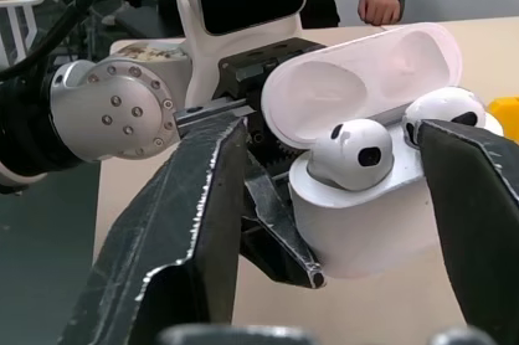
Judging by eye, the earbud at [353, 159] is 4.3 inches from the camera.
The earbud at [353, 159] is roughly 0.7 inches across.
